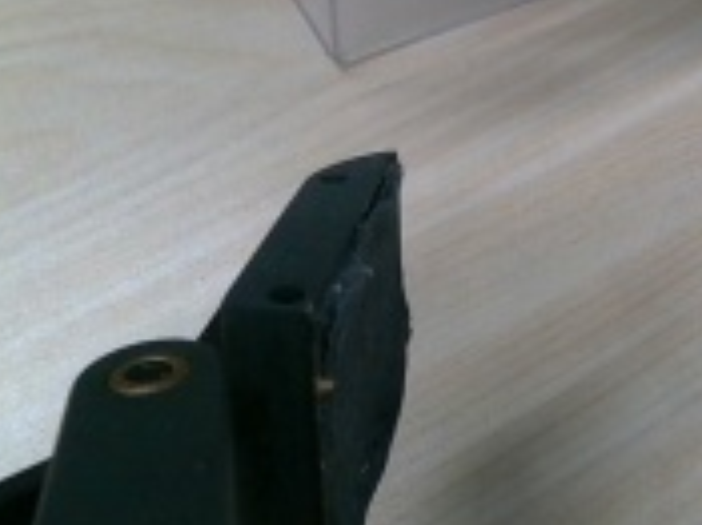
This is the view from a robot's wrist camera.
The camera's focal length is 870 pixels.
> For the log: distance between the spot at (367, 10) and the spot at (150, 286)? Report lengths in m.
0.062 meters
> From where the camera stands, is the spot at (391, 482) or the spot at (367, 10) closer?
The spot at (391, 482)
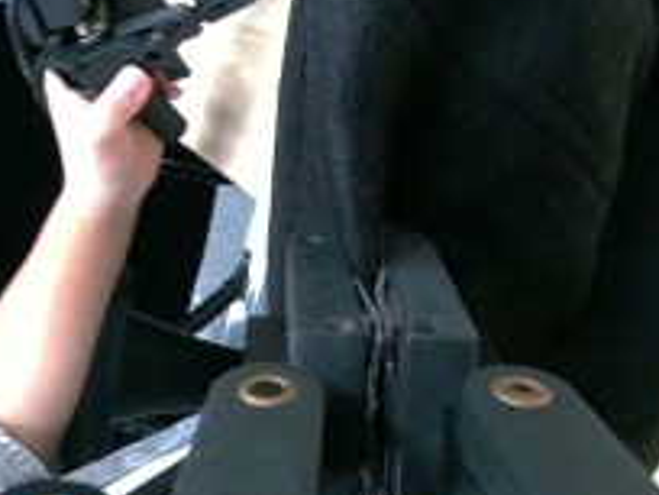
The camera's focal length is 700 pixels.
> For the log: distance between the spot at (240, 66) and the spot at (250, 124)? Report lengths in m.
0.047 meters
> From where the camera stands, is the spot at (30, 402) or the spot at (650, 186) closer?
The spot at (650, 186)
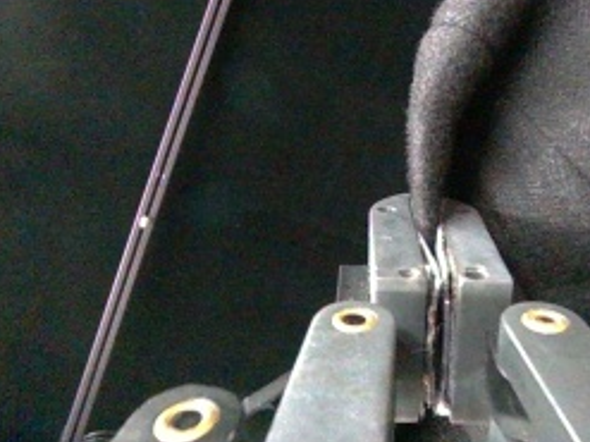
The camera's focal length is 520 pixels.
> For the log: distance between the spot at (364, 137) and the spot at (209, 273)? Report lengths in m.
0.466 meters
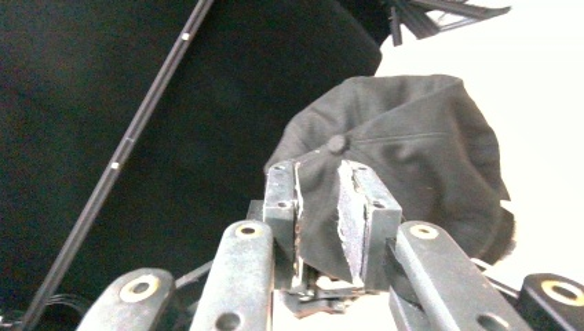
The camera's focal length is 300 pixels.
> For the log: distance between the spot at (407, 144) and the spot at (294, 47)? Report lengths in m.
1.104 meters
